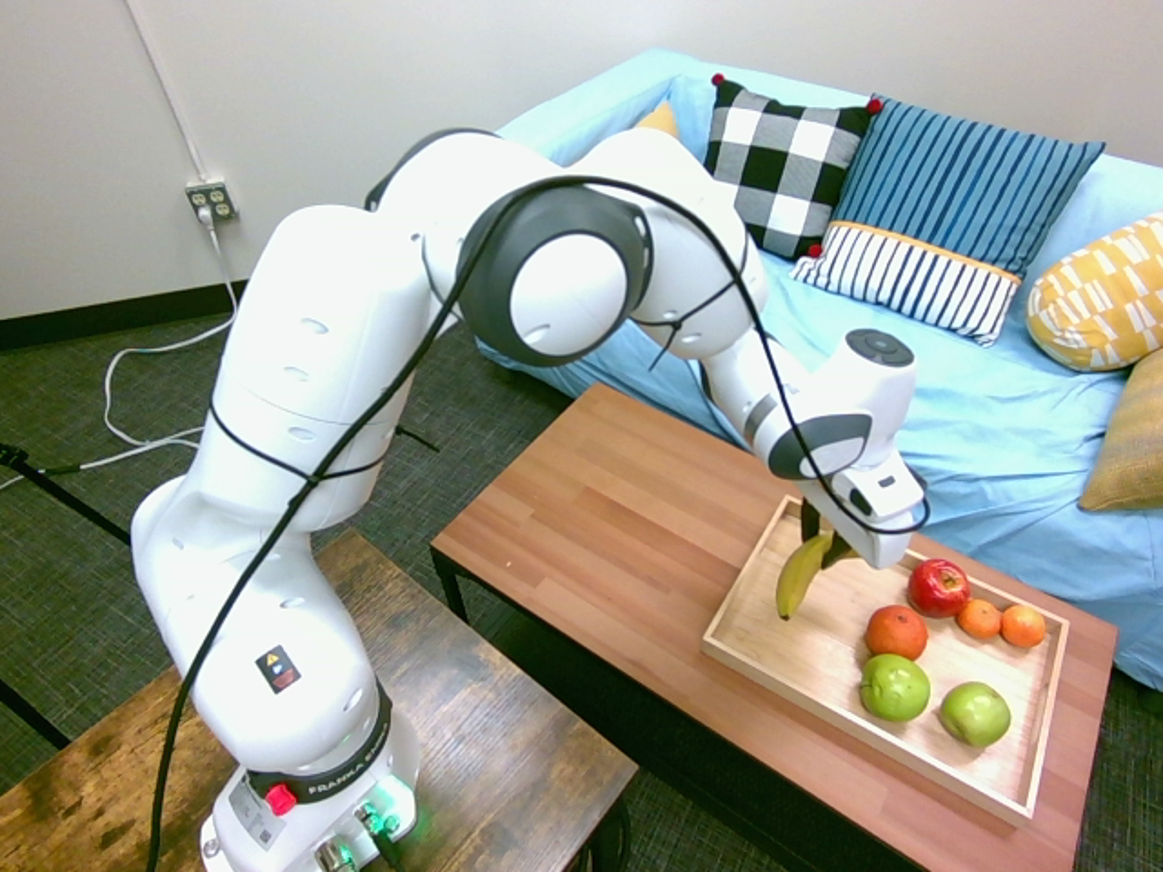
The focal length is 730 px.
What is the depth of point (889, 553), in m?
0.817
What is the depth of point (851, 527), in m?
0.856
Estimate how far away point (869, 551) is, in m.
0.837
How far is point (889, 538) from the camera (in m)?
0.801
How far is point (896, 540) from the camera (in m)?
0.808
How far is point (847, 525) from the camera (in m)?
0.862
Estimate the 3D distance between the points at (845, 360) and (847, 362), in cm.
0.3
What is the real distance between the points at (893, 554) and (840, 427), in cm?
20.4
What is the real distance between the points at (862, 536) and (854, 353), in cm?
23.7
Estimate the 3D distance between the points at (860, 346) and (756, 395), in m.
0.110
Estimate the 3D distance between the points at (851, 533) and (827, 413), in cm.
21.4
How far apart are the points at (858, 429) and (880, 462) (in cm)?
9.8
